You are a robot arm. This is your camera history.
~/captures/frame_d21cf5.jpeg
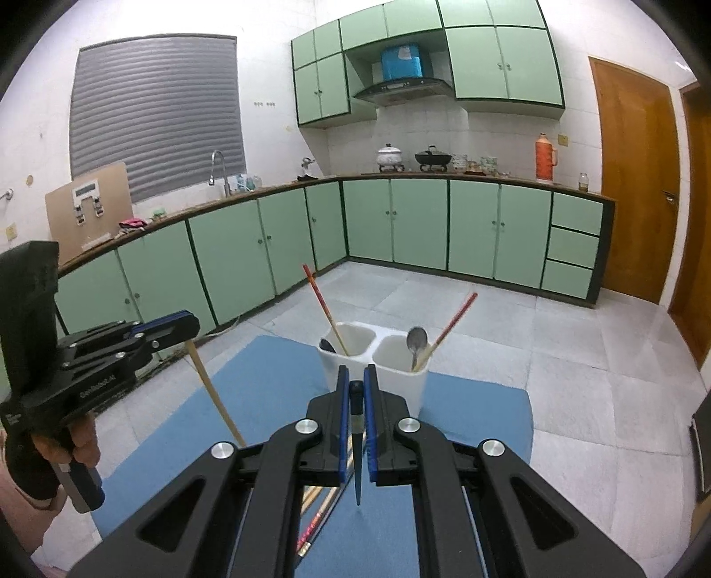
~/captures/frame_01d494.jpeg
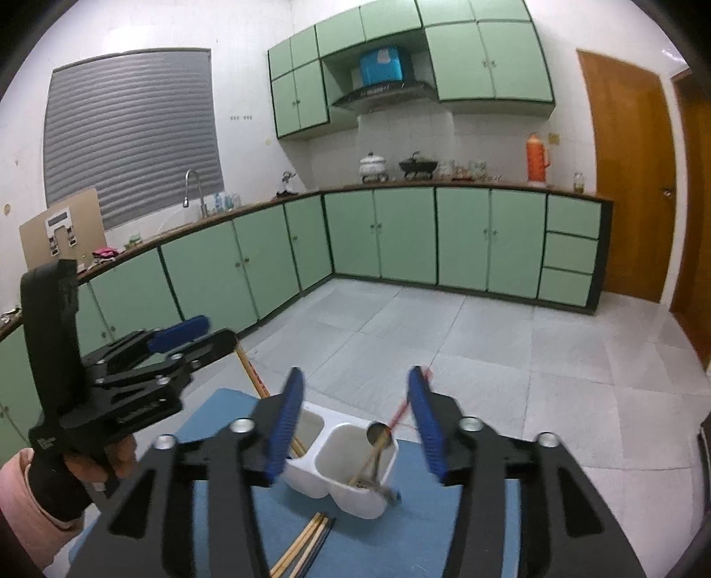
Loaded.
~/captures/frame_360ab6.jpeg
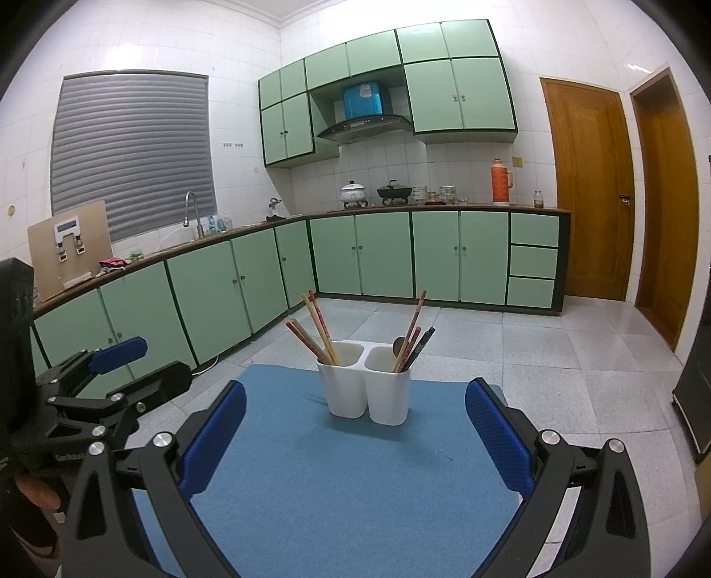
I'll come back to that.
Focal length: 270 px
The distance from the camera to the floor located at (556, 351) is 4.3 feet.
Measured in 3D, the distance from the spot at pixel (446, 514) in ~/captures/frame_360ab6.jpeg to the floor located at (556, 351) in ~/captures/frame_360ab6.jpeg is 4.9 feet.
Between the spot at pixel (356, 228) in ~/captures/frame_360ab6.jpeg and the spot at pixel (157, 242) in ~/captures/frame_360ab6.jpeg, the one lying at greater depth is the spot at pixel (356, 228) in ~/captures/frame_360ab6.jpeg.
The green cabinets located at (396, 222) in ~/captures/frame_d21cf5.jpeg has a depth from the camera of 6.9 feet.
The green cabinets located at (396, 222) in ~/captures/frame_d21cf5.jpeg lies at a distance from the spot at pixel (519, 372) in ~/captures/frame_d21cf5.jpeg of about 4.8 feet.
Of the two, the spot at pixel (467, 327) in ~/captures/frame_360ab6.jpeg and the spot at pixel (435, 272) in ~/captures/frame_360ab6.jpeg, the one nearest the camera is the spot at pixel (467, 327) in ~/captures/frame_360ab6.jpeg.
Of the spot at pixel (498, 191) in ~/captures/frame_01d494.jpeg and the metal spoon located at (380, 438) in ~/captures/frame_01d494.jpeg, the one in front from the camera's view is the metal spoon located at (380, 438) in ~/captures/frame_01d494.jpeg.
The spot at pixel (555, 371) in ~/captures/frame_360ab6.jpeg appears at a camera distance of 3.7 feet.
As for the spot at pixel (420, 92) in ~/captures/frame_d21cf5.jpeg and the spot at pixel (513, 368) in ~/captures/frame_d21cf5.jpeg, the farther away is the spot at pixel (420, 92) in ~/captures/frame_d21cf5.jpeg.
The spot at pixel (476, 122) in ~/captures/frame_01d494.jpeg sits 5.4 feet from the camera.
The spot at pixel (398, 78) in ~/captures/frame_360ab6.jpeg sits 5.8 feet from the camera.
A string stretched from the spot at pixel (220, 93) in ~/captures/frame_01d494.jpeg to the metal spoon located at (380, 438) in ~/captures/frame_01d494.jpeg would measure 8.4 feet.
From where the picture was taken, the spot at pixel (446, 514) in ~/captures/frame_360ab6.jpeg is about 0.8 feet away.
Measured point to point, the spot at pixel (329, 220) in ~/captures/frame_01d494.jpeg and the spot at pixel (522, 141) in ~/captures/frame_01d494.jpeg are 5.7 feet apart.
